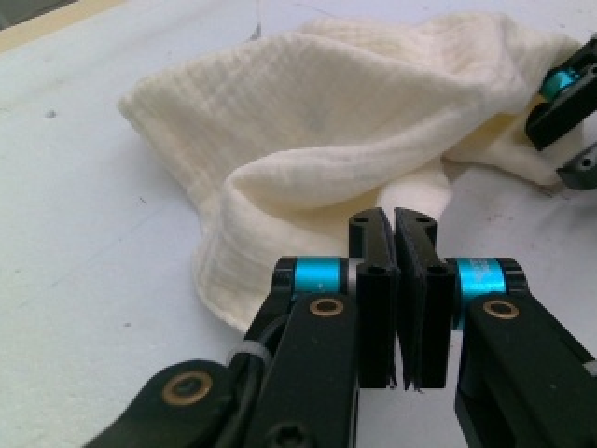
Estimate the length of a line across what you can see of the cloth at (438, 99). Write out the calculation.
Real size ≈ 19.8 cm
Edges: (195, 204), (574, 41)
Apparent size = √((574 - 195)² + (204 - 41)²) = 413 px
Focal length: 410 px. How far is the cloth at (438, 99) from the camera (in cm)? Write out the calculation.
Depth = focal length · real size / apparent size = 410 · 19.8 / 413 = 19.7 cm
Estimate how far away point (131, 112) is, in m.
0.192
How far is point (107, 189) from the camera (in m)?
0.206
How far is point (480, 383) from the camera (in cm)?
7.0
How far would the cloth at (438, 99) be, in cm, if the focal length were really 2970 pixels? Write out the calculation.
Depth = focal length · real size / apparent size = 2970 · 19.8 / 413 = 142.4 cm
